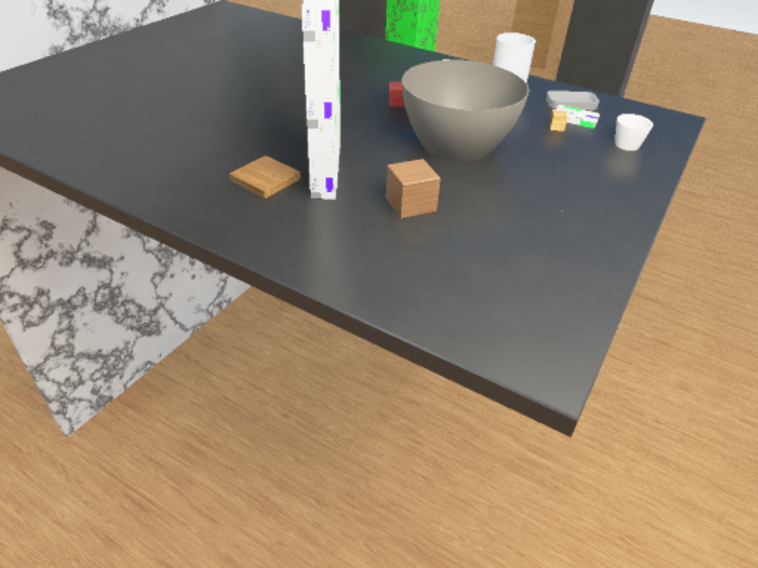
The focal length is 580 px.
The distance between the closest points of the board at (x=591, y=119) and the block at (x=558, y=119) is 18 mm.
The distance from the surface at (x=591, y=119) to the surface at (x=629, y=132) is 101 mm.
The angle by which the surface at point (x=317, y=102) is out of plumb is 0 degrees.
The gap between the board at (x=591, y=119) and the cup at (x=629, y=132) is 47 mm.
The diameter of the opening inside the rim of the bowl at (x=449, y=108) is 187 mm.
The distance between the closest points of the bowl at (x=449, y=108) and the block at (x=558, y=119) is 98 mm.
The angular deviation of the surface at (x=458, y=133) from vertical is 19 degrees.
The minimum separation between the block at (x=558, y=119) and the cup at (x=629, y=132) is 77 mm.
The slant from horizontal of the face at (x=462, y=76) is 78 degrees.
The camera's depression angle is 41 degrees.
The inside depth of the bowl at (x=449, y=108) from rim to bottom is 97 mm.
